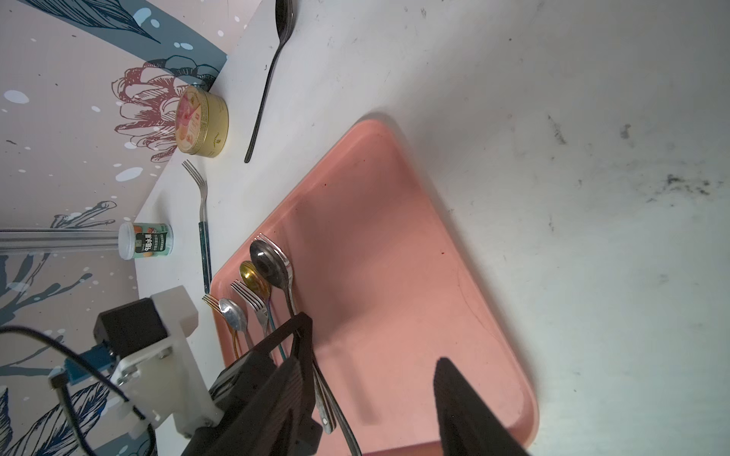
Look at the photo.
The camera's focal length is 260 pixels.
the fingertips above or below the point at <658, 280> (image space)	below
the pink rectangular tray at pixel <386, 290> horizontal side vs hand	right
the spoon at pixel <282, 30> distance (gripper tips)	37.7 cm
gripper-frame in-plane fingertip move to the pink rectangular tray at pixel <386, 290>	right by 1.8 cm / down by 6.9 cm
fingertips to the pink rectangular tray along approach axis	12.6 cm
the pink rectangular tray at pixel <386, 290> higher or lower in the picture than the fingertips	higher
